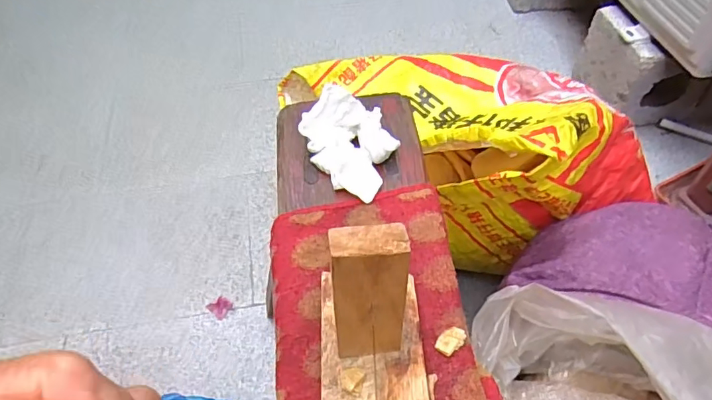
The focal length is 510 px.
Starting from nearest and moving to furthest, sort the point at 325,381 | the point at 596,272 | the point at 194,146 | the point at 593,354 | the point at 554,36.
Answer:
1. the point at 325,381
2. the point at 593,354
3. the point at 596,272
4. the point at 194,146
5. the point at 554,36

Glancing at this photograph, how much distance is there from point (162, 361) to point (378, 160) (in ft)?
1.843

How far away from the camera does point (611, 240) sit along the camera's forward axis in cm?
57.1

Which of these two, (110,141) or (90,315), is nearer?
(90,315)

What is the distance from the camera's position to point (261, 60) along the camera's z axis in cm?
132.7

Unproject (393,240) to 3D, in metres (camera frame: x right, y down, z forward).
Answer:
(0.020, 0.022, 0.275)

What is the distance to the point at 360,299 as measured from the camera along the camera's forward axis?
0.301m

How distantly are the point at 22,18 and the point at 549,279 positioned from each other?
1.757 metres

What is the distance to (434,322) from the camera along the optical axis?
389 mm

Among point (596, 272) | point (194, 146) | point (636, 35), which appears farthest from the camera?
point (194, 146)

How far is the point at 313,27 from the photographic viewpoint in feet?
4.639

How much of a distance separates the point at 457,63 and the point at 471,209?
0.782 ft

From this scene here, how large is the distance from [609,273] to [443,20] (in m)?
1.024

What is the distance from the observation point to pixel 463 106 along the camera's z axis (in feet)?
2.385

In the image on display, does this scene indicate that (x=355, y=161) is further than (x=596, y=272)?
No

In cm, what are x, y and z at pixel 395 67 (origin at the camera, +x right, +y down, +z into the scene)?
(5.8, -19.6, 75.3)

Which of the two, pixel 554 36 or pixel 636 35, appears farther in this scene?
pixel 554 36

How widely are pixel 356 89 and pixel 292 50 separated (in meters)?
0.673

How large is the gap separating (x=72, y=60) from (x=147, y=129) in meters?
0.461

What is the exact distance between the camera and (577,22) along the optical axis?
4.430ft

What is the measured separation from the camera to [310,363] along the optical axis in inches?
14.63

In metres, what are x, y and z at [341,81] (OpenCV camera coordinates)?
(-0.021, -0.171, 0.741)

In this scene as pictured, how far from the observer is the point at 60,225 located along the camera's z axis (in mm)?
1014
